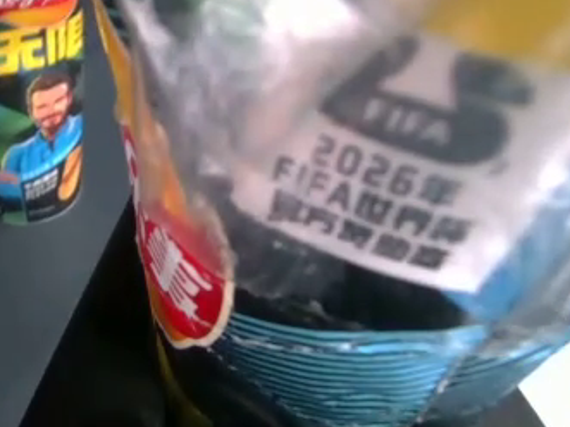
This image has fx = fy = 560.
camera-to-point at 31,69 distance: 256 millimeters
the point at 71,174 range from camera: 332 millimeters
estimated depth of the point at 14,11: 228 millimeters
